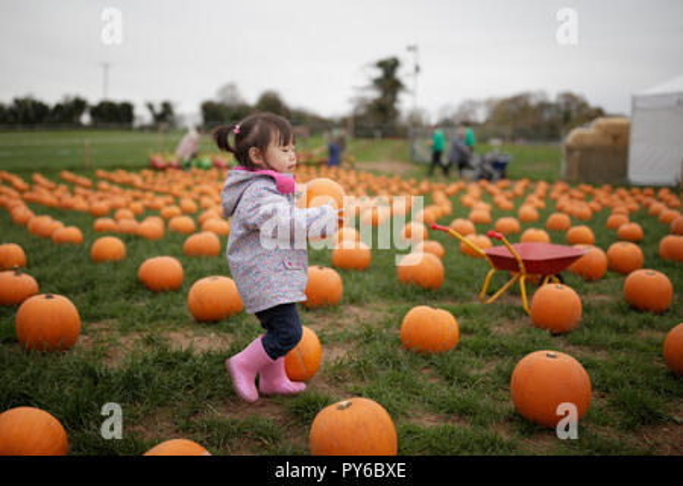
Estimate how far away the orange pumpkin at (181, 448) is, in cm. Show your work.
Endpoints: (142, 454), (210, 454)
Real size ~ 30.8 cm
Size in the image = 210 - 142 = 68 px
Focal length ~ 470 px
Distance from the camera = focal length * real size / size in the image = 470 * 30.8 / 68 = 212.9 cm
